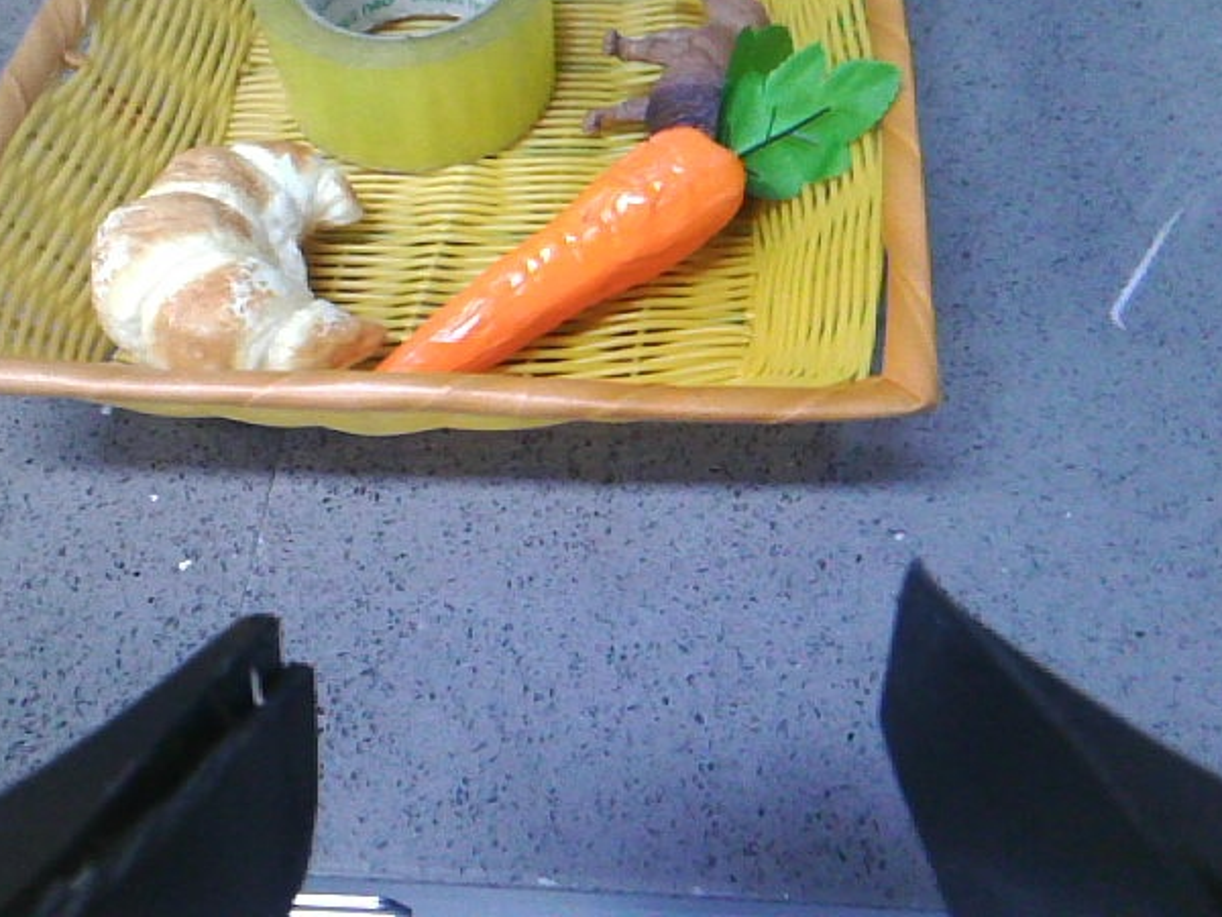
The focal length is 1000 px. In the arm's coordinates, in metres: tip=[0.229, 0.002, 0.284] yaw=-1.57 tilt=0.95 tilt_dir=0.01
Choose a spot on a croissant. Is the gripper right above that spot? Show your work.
Croissant: pixel (200, 286)
Spot straight below the gripper: (617, 903)
Offset right in the picture ≈ -0.114 m
Offset up in the picture ≈ 0.154 m
Picture right, in the arm's axes = (cos(yaw), sin(yaw)) = (cos(-1.57), sin(-1.57)) = (0.001, -1.000)
Picture up, in the arm's axes = (-sin(yaw), cos(yaw)) = (1.000, 0.001)
Move = offset right × picture right + offset up × picture up = -0.114 × (0.001, -1.000) + 0.154 × (1.000, 0.001) = (0.154, 0.114) m
Target = tip + move = (0.229, 0.002) + (0.154, 0.114) = (0.383, 0.116) m
Distance to move = √(0.154² + 0.114²) = 0.192 m
Lined up (within 0.02 m)? 0.192 ≥ 0.02, so no
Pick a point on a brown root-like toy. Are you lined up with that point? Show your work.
Brown root-like toy: pixel (693, 56)
Spot straight below the gripper: (617, 903)
Offset right in the picture ≈ 0.040 m
Offset up in the picture ≈ 0.272 m
Picture right, in the arm's axes = (cos(yaw), sin(yaw)) = (cos(-1.57), sin(-1.57)) = (0.001, -1.000)
Picture up, in the arm's axes = (-sin(yaw), cos(yaw)) = (1.000, 0.001)
Move = offset right × picture right + offset up × picture up = 0.040 × (0.001, -1.000) + 0.272 × (1.000, 0.001) = (0.272, -0.040) m
Target = tip + move = (0.229, 0.002) + (0.272, -0.040) = (0.501, -0.038) m
Distance to move = √(0.272² + (-0.040)²) = 0.275 m
Lined up (within 0.02 m)? 0.275 ≥ 0.02, so no
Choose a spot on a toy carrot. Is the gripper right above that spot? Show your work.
Toy carrot: pixel (785, 117)
Spot straight below the gripper: (617, 903)
Offset right in the picture ≈ 0.065 m
Offset up in the picture ≈ 0.225 m
Picture right, in the arm's axes = (cos(yaw), sin(yaw)) = (cos(-1.57), sin(-1.57)) = (0.001, -1.000)
Picture up, in the arm's axes = (-sin(yaw), cos(yaw)) = (1.000, 0.001)
Move = offset right × picture right + offset up × picture up = 0.065 × (0.001, -1.000) + 0.225 × (1.000, 0.001) = (0.225, -0.065) m
Target = tip + move = (0.229, 0.002) + (0.225, -0.065) = (0.454, -0.063) m
Distance to move = √(0.225² + (-0.065)²) = 0.234 m
Lined up (within 0.02 m)? 0.234 ≥ 0.02, so no
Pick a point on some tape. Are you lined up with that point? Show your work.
Tape: pixel (390, 96)
Spot straight below the gripper: (617, 903)
Offset right in the picture ≈ -0.069 m
Offset up in the picture ≈ 0.250 m
Picture right, in the arm's axes = (cos(yaw), sin(yaw)) = (cos(-1.57), sin(-1.57)) = (0.001, -1.000)
Picture up, in the arm's axes = (-sin(yaw), cos(yaw)) = (1.000, 0.001)
Move = offset right × picture right + offset up × picture up = -0.069 × (0.001, -1.000) + 0.250 × (1.000, 0.001) = (0.250, 0.069) m
Target = tip + move = (0.229, 0.002) + (0.250, 0.069) = (0.479, 0.071) m
Distance to move = √(0.250² + 0.069²) = 0.259 m
Lined up (within 0.02 m)? 0.259 ≥ 0.02, so no
